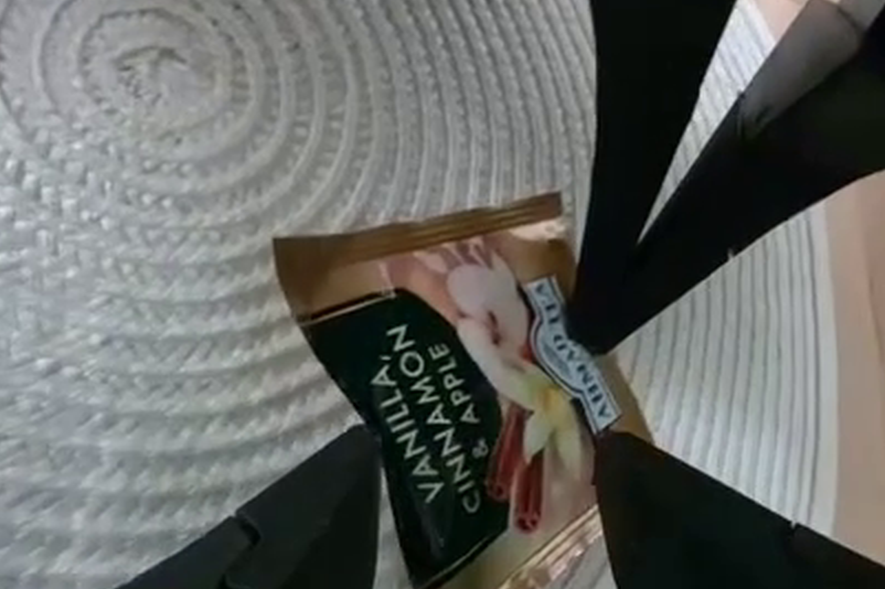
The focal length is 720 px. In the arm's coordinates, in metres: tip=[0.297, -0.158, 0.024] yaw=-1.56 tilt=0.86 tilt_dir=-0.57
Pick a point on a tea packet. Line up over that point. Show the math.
Tea packet: pixel (457, 444)
Where the gripper would land: (442, 480)
Gap right in the image: about 0.003 m
Gap up in the image: about 0.006 m
Image right, in the arm's axes = (cos(yaw), sin(yaw)) = (cos(-1.56), sin(-1.56)) = (0.011, -1.000)
Image up, in the arm's axes = (-sin(yaw), cos(yaw)) = (1.000, 0.011)
Move = gap right * image right + gap up * image up = 0.003 * (0.011, -1.000) + 0.006 * (1.000, 0.011) = (0.006, -0.003) m
New position = tip + move = (0.297, -0.158) + (0.006, -0.003) = (0.303, -0.161) m
Length of the move = sqrt(0.006^2 + (-0.003)^2) = 0.007 m
Lined up before moving (within 0.02 m)? 0.007 < 0.02, so yes
